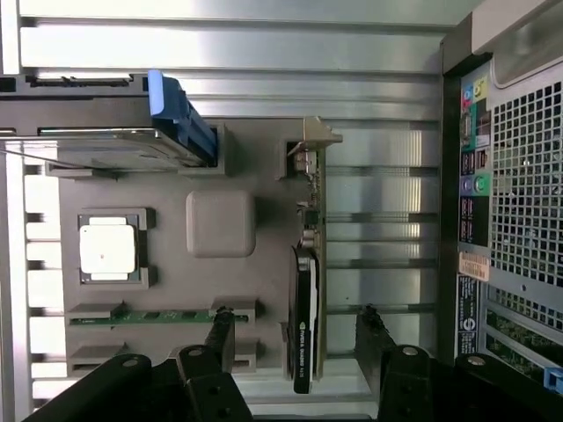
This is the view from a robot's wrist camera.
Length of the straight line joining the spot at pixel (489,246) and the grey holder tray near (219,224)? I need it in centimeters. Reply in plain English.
Straight-line distance, the spot at pixel (489,246) to the grey holder tray near (219,224): 19.8 centimeters.
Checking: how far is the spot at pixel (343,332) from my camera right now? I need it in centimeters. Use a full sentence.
The camera sees the spot at pixel (343,332) at a depth of 30.0 centimeters.
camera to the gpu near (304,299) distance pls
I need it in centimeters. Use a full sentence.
Looking through the camera, the gpu near (304,299) is about 21.4 centimeters away.
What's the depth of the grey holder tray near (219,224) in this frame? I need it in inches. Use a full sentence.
Looking through the camera, the grey holder tray near (219,224) is about 5.8 inches away.
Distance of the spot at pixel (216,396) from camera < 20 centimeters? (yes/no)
Yes.
